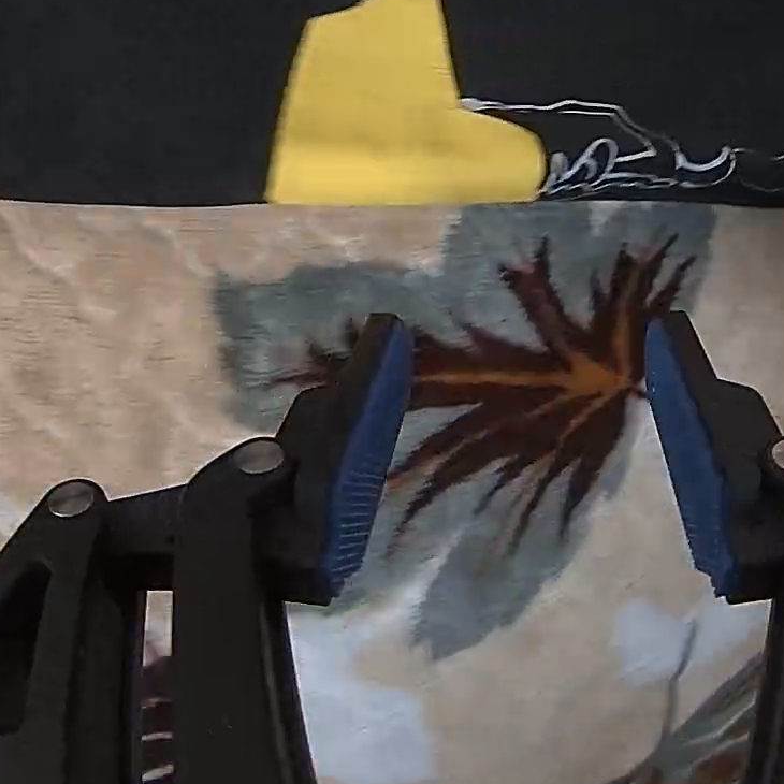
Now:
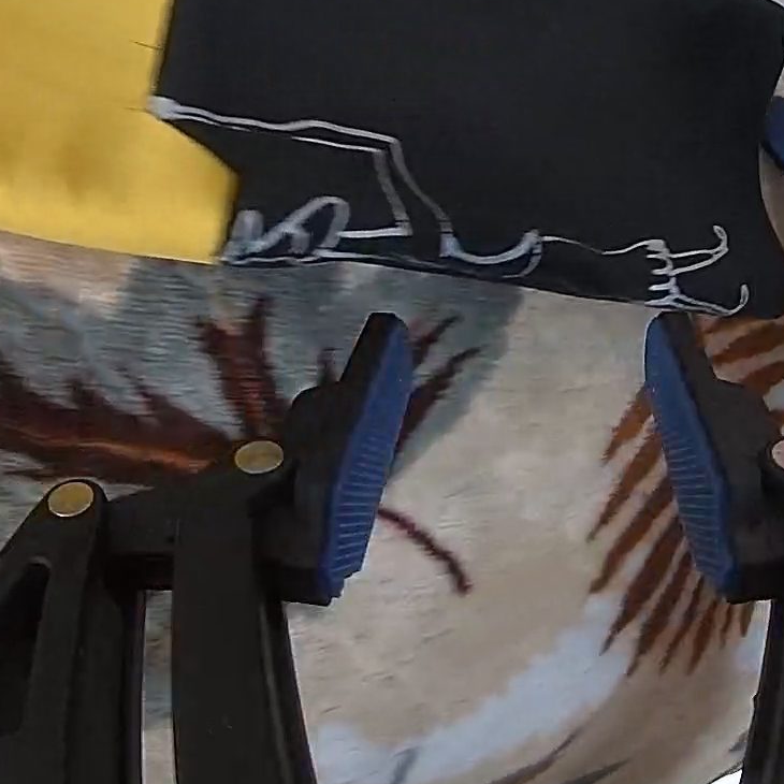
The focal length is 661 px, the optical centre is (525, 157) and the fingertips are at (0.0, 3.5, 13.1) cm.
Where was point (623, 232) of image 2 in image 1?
[781, 143]
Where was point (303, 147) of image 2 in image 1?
[566, 117]
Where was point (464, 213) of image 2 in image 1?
[682, 138]
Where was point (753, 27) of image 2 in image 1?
out of view
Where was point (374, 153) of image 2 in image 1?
[610, 115]
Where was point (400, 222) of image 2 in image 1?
[648, 148]
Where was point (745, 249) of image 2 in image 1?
out of view
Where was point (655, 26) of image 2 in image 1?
[763, 1]
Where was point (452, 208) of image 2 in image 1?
[675, 136]
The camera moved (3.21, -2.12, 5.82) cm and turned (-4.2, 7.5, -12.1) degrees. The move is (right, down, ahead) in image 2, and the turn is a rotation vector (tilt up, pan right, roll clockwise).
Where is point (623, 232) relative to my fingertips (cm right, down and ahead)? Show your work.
Match in image 1: (781, 143)
Lens distortion: small
With the camera's turn undone = (781, 143) rotated by (4.2, -7.5, 12.1) degrees = (689, 139)
Shift in y = 139 - 232 = -93 px
Pixels from centre = 139 - 157 = -18 px
Depth = (focal length * move down - pixels from centre * move ahead) / shift = (661 * (-2.12) - (-18) * 5.82) / (-93) = (-1401.32 - (-104.76)) / (-93) = -1296.56 / (-93) = 13.9 cm
Right of the camera = (x - centre x) * depth / focal length = (623 - 525) * 13.9 / 661 = 2.1 cm
Down from the camera = (y - centre y) * depth / focal length = (232 - 157) * 13.9 / 661 = 1.6 cm
Offset = (right, down, depth) - fingertips = (2.1, 1.6, 13.9) - (0.0, 3.5, 13.1) = (2.1, -1.9, 0.8) cm
If I closed now, would that point be between the fingertips? maybe
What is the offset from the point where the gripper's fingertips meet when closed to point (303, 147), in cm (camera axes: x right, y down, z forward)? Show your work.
Match in image 1: (566, 117)
Lens distortion: small
With the camera's turn undone = (566, 117) rotated by (4.2, -7.5, 12.1) degrees = (493, 69)
Shift in x = 493 - 303 = 190 px
Pixels from centre = 493 - 525 = -32 px
Depth = (focal length * move right - pixels from centre * move ahead) / shift = (661 * 3.21 - (-32) * 5.82) / 190 = (2121.81 - (-186.24)) / 190 = 2308.05 / 190 = 12.1 cm
Right of the camera ~ -4.3 cm
Down from the camera ~ -0.2 cm
Offset = (right, down, depth) - fingertips = (-4.3, -0.2, 12.1) - (0.0, 3.5, 13.1) = (-4.3, -3.7, -1.0) cm
If I closed now, would that point be between the fingertips? no
